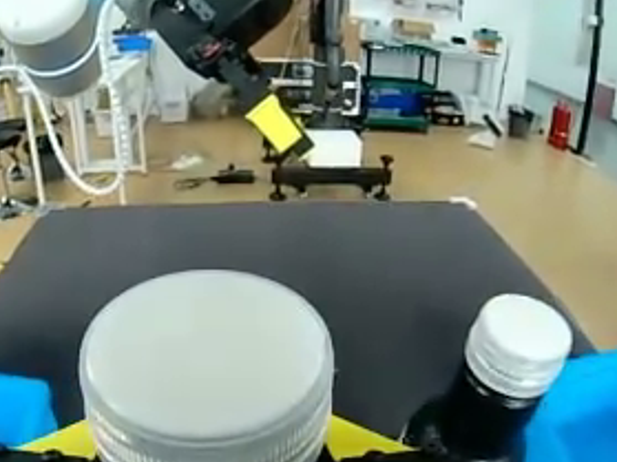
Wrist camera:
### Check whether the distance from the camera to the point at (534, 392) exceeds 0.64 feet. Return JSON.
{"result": false}

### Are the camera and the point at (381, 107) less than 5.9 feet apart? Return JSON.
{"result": false}

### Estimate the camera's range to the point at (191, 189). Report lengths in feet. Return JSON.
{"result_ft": 8.5}

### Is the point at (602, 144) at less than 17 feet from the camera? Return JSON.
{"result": true}

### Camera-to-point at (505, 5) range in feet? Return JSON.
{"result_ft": 13.6}

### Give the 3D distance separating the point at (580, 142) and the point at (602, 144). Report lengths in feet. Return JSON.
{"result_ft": 0.9}

